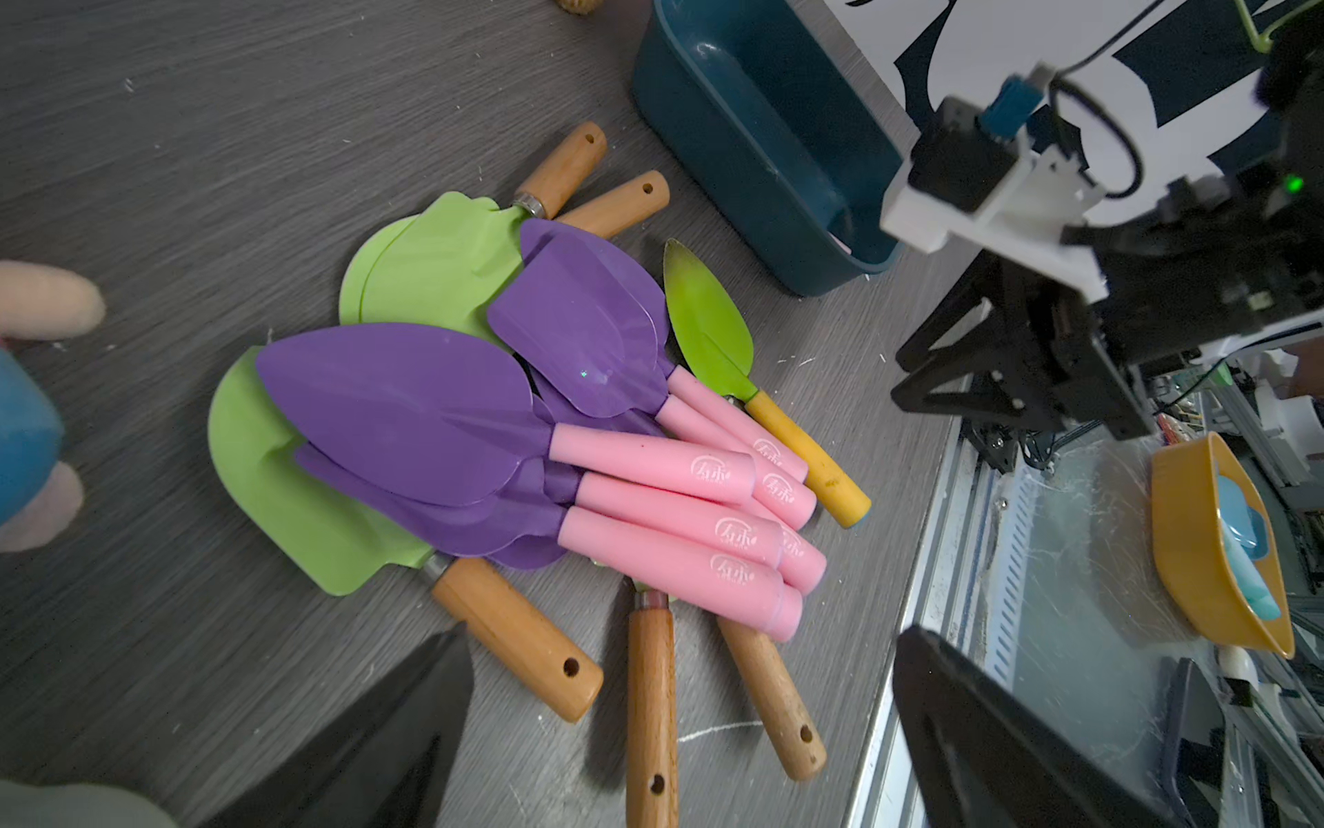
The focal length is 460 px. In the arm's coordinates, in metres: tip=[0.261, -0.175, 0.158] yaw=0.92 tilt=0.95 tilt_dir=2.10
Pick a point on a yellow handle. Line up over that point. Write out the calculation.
Yellow handle: pixel (848, 504)
Where the gripper would land: (541, 628)
Gap right in the picture ≈ 0.183 m
Gap up in the picture ≈ 0.062 m
Picture right, in the arm's axes = (cos(yaw), sin(yaw)) = (cos(0.92), sin(0.92)) = (0.606, 0.796)
Picture up, in the arm's axes = (-sin(yaw), cos(yaw)) = (-0.796, 0.606)
Move = gap right × picture right + gap up × picture up = 0.183 × (0.606, 0.796) + 0.062 × (-0.796, 0.606) = (0.062, 0.183) m
Goal = tip + move = (0.261, -0.175) + (0.062, 0.183) = (0.323, 0.008) m
Distance to move = √(0.062² + 0.183²) = 0.193 m
Lined up to begin with (within 0.02 m)? 0.193 ≥ 0.02, so no
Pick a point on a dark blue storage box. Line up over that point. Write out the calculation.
Dark blue storage box: pixel (742, 93)
Where the gripper would land: (541, 628)
Gap right in the picture ≈ 0.139 m
Gap up in the picture ≈ 0.401 m
Picture right, in the arm's axes = (cos(yaw), sin(yaw)) = (cos(0.92), sin(0.92)) = (0.606, 0.796)
Picture up, in the arm's axes = (-sin(yaw), cos(yaw)) = (-0.796, 0.606)
Move = gap right × picture right + gap up × picture up = 0.139 × (0.606, 0.796) + 0.401 × (-0.796, 0.606) = (-0.235, 0.354) m
Goal = tip + move = (0.261, -0.175) + (-0.235, 0.354) = (0.026, 0.179) m
Distance to move = √((-0.235)² + 0.354²) = 0.425 m
Lined up to begin with (within 0.02 m)? 0.425 ≥ 0.02, so no
